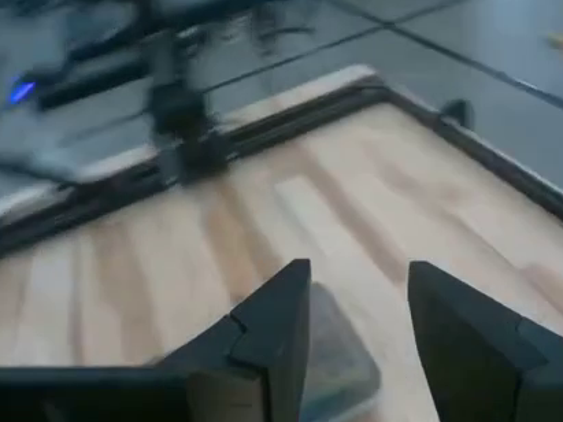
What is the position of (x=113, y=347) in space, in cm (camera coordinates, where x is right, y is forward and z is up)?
(-19.3, 53.3, -15.7)

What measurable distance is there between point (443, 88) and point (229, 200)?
217.4 cm

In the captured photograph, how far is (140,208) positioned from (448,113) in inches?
20.57

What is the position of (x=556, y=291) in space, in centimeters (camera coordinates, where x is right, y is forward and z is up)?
(29.6, 45.5, -8.6)

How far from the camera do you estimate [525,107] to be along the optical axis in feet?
7.120

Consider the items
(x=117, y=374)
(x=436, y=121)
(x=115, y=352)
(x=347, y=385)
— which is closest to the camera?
(x=117, y=374)

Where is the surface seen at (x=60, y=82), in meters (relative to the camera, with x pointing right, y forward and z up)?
(-0.539, 1.128, 0.316)

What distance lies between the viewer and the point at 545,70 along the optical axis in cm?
238.0

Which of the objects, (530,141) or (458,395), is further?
(530,141)

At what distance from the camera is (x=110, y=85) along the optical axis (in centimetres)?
117.0

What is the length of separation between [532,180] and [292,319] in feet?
1.945

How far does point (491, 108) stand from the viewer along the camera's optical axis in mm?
2245

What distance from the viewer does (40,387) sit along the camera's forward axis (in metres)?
0.037

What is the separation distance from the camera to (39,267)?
67.7cm

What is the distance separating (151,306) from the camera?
1.866ft

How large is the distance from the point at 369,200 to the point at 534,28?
9.619ft

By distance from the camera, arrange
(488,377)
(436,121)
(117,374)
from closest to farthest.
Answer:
(117,374), (488,377), (436,121)

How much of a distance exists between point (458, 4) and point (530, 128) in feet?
5.944

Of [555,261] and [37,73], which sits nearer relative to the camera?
[555,261]

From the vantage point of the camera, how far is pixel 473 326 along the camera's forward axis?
0.070m

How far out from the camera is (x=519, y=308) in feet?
1.480

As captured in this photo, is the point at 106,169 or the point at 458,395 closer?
the point at 458,395

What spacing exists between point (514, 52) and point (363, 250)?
2646 millimetres
